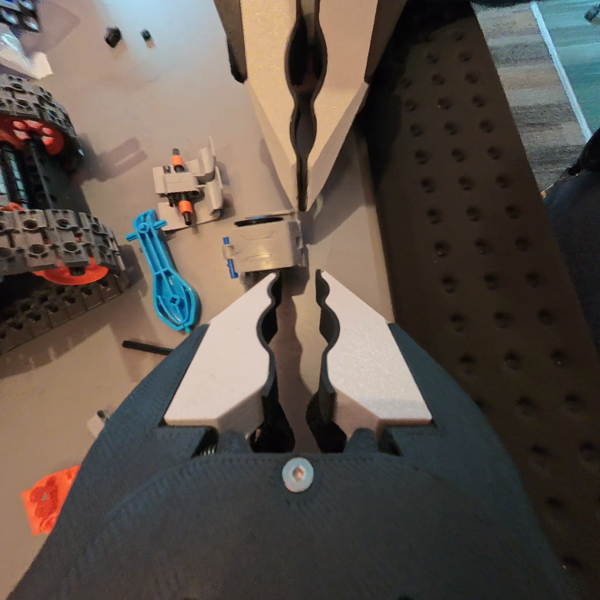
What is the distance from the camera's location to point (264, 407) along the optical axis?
7.2 cm

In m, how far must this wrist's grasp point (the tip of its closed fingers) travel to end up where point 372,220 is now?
0.070

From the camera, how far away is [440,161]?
16.1 cm

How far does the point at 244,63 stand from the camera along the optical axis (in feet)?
0.389

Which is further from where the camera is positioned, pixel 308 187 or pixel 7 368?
pixel 7 368

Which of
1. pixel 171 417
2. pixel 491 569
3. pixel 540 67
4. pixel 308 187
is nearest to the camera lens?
pixel 491 569

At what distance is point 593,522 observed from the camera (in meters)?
0.112

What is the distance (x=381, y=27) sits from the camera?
4.35 inches

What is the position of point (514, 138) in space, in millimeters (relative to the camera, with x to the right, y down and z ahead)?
(141, -106, 165)

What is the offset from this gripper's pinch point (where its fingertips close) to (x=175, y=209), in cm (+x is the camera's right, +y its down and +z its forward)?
(-9.1, -5.1, 3.2)

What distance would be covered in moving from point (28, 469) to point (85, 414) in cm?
4.2

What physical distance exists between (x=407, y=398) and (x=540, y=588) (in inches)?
1.37

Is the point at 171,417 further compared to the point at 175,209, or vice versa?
the point at 175,209

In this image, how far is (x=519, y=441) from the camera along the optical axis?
0.121 meters

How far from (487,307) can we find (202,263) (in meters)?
0.177

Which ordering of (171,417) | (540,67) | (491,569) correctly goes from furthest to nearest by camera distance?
1. (540,67)
2. (171,417)
3. (491,569)

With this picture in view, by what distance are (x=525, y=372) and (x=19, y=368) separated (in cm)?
30.0

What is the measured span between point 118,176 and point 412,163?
0.712 ft

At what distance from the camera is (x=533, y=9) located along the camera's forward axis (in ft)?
5.426

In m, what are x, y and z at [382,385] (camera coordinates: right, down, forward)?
(0.023, 0.024, 0.071)

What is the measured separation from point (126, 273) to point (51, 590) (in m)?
0.160

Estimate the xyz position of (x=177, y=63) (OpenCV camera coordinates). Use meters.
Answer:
(-0.109, -0.210, 0.223)

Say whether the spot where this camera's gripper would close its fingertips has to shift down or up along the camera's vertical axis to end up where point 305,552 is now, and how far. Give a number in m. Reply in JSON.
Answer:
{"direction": "down", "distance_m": 0.056}

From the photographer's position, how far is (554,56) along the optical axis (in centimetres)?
153.6

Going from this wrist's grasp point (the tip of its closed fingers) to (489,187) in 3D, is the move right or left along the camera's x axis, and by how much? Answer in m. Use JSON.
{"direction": "right", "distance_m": 0.117}

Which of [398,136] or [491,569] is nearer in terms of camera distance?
[491,569]

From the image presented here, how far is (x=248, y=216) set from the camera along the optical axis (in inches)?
7.13
